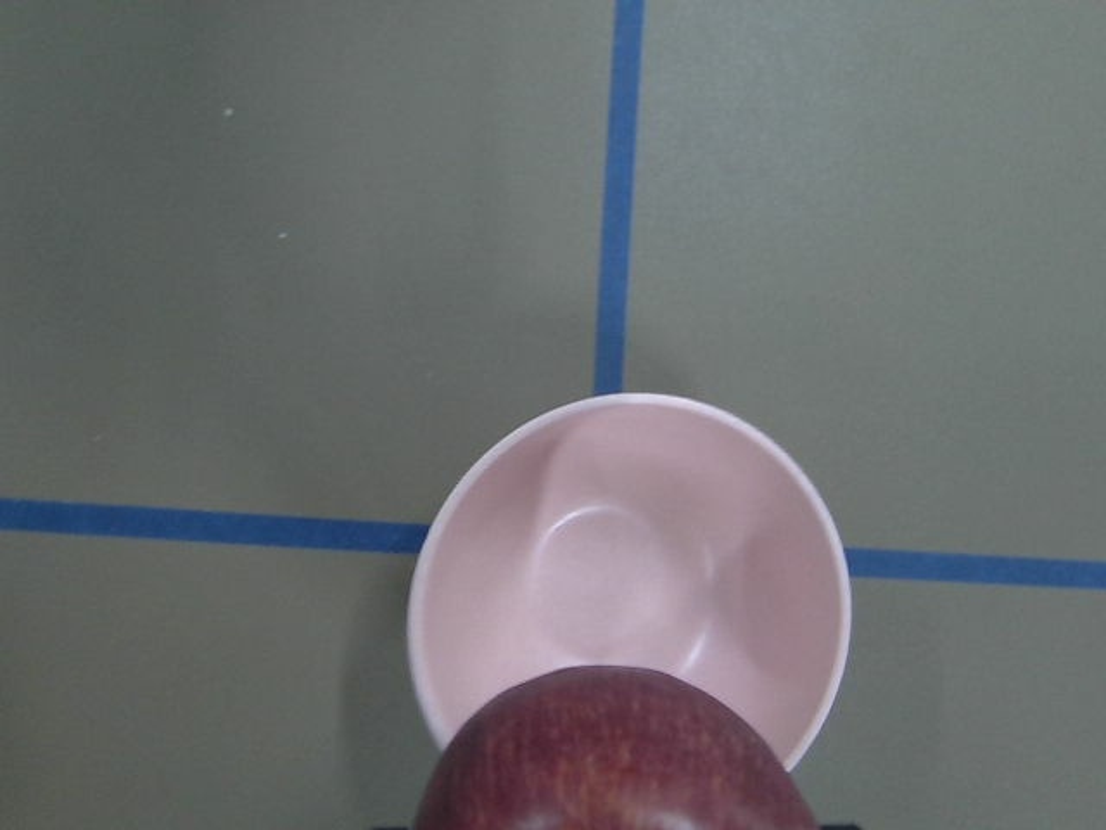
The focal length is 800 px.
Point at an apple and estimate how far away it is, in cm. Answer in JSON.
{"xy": [584, 747], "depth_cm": 14.5}
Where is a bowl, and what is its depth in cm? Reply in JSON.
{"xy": [635, 528], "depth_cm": 25.9}
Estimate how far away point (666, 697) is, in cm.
15.4
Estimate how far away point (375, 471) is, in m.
0.266
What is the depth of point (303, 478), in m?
0.264
